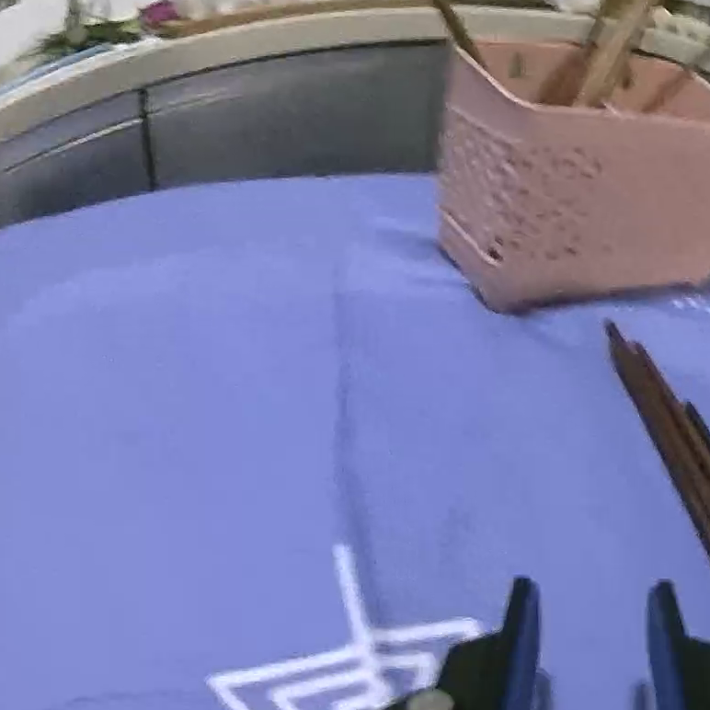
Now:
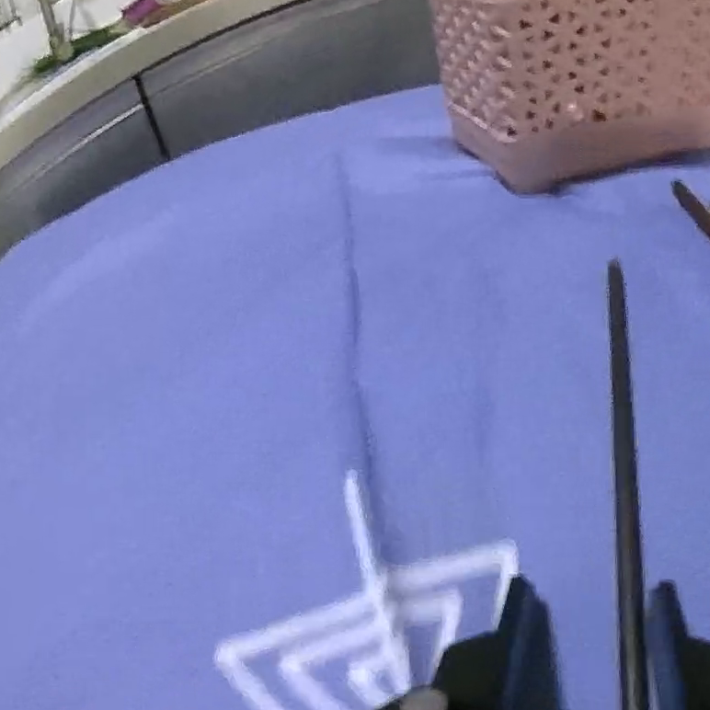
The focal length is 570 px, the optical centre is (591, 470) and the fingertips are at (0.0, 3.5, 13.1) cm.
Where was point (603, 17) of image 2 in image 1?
[594, 167]
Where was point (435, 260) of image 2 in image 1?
[416, 367]
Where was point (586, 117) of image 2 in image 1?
[561, 252]
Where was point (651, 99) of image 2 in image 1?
[618, 243]
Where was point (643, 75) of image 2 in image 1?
[616, 222]
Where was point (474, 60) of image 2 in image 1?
[476, 184]
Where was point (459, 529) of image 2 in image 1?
[434, 603]
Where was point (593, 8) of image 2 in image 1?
[587, 159]
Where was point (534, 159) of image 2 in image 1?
[511, 283]
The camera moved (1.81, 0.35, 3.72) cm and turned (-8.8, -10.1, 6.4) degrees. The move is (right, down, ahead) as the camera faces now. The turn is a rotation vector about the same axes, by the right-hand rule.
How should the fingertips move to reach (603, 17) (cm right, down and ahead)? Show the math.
Same point in image 1: (594, 167)
Lens distortion: too large to triangulate
Depth by eye ≈ 16.6 cm
Right of the camera ≈ 0.5 cm
Down from the camera ≈ -17.3 cm
From the fingertips = (right, down, depth) - fingertips = (0.5, -17.3, 16.6) - (0.0, 3.5, 13.1) = (0.5, -20.8, 3.5) cm
Is that point where the fingertips would close? no
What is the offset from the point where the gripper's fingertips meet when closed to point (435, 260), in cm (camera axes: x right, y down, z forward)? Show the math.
Same point in image 1: (416, 367)
Lens distortion: noticeable, but triangulation still works here
Corrected for the turn = (416, 367) rotated by (8.8, 10.1, -6.4) degrees = (502, 294)
Shift in x = 502 - 435 = 67 px
Pixels from centre = 502 - 591 = -89 px
Depth = (focal length · move right - pixels from centre · move ahead) / shift = (570 · 1.81 - (-89) · 3.72) / 67 = (1031.7 - (-331.08)) / 67 = 1362.78 / 67 = 20.3 cm
Right of the camera ≈ -6.0 cm
Down from the camera ≈ -8.1 cm
From the fingertips = (right, down, depth) - fingertips = (-6.0, -8.1, 20.3) - (0.0, 3.5, 13.1) = (-6.0, -11.6, 7.2) cm
Is that point where the fingertips would close? no
